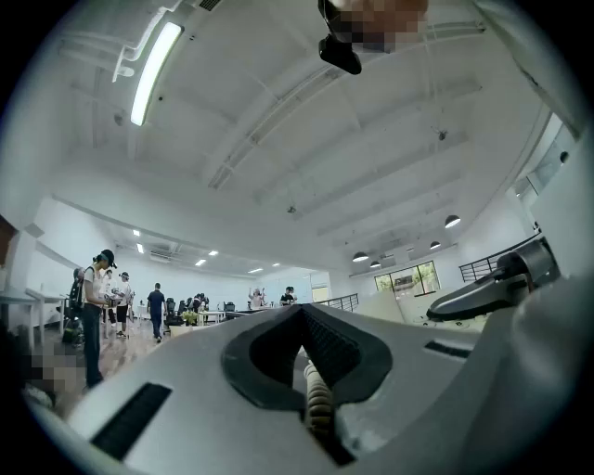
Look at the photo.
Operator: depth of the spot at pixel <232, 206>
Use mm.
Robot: ~3040mm.
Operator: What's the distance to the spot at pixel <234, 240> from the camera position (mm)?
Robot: ~2895mm.
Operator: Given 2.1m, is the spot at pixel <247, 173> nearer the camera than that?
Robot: No.
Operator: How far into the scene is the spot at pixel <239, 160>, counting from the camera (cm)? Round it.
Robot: ~227cm.
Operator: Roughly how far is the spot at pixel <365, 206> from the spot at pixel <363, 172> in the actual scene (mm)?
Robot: ~1629mm.
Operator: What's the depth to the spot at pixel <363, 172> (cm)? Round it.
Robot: ~322cm.
